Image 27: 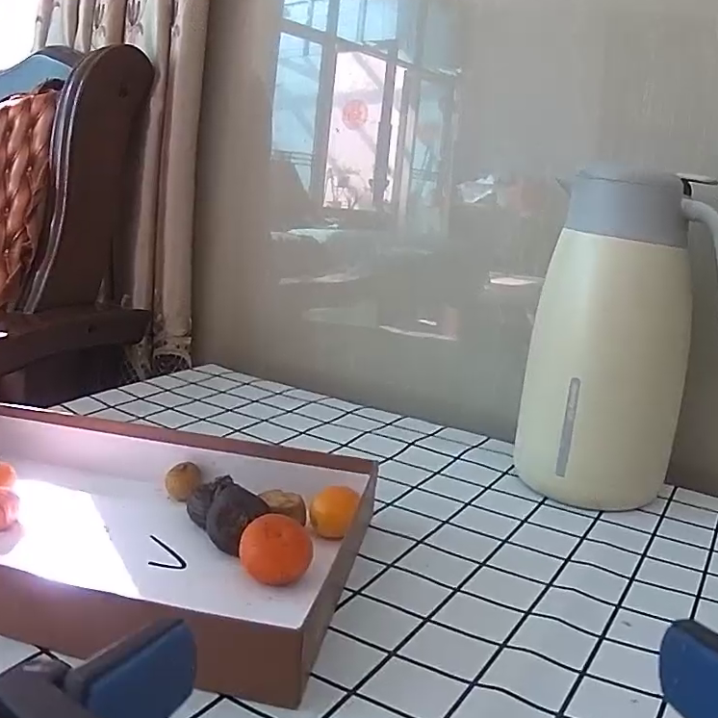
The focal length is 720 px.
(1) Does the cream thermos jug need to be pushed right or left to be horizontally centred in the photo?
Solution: left
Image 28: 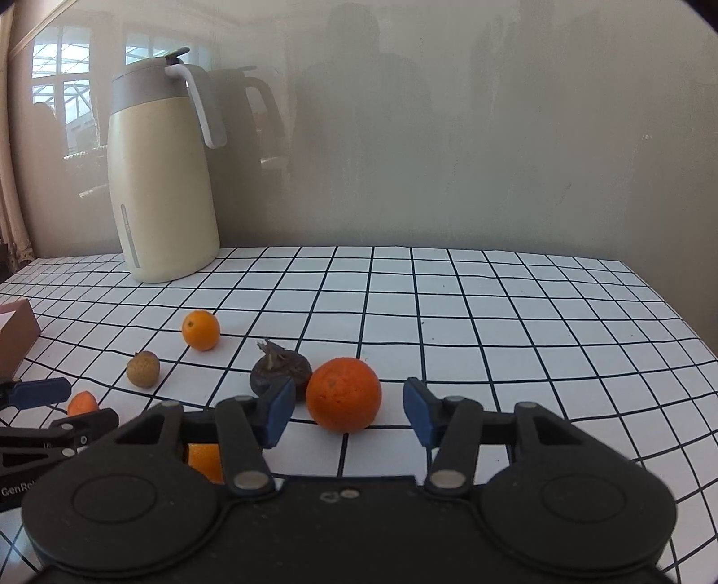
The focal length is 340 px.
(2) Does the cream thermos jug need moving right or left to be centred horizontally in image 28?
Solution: right
